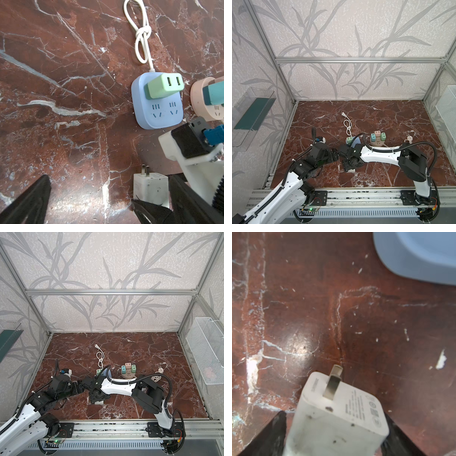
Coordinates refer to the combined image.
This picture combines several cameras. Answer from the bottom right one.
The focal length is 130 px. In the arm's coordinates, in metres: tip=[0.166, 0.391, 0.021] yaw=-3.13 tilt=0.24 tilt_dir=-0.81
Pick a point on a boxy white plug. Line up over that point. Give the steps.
Boxy white plug: pixel (339, 425)
Spot straight below the gripper: (328, 417)
Error right in the picture ~ 0.009 m
Error up in the picture ~ 0.016 m (measured in the arm's xy plane; from this camera angle, the point appears below the landing spot)
Picture right, in the arm's axes = (cos(yaw), sin(yaw)) = (cos(-3.13), sin(-3.13)) = (-1.000, -0.012)
Picture up, in the arm's axes = (-sin(yaw), cos(yaw)) = (0.012, -1.000)
Move = error right * picture right + error up * picture up = 0.009 * (-1.000, -0.012) + 0.016 * (0.012, -1.000) = (-0.009, -0.016) m
New position = tip + move = (0.166, 0.391) + (-0.009, -0.016) = (0.157, 0.375) m
Distance to move = sqrt((-0.009)**2 + (-0.016)**2) = 0.018 m
Already lined up (within 0.02 m)? 0.018 < 0.02, so yes
